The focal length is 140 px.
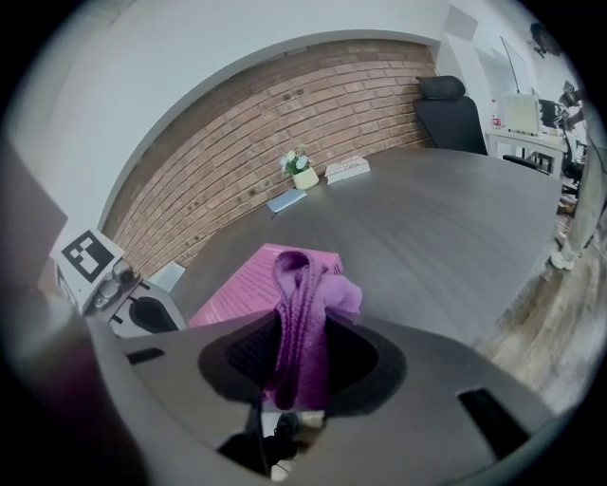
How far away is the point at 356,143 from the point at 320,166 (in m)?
0.241

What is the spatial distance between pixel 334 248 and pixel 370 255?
61 mm

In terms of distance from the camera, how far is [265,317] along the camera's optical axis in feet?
0.260

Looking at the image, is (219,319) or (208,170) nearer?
(219,319)

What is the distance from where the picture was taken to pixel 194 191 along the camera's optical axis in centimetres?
69.9

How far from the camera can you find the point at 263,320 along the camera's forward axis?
0.249 feet

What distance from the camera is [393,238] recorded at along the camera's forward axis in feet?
0.598

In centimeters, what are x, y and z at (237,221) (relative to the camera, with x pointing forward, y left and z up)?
(74.2, 35.4, 10.2)

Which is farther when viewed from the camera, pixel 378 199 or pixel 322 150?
pixel 322 150

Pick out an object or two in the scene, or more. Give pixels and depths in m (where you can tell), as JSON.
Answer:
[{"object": "black office chair", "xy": [446, 109]}, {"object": "cloth", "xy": [302, 305], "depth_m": 0.081}, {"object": "book", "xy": [248, 286], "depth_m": 0.188}]

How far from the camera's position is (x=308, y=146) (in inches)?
25.96

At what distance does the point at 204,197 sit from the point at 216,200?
0.081 metres

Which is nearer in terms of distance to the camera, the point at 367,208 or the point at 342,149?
the point at 367,208

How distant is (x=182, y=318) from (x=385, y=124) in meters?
1.093

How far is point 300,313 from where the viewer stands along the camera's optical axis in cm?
7.8

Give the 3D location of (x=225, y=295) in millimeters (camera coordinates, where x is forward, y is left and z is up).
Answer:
(192, 115, -83)

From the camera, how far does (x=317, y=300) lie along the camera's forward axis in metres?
0.085

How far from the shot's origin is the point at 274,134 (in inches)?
24.18
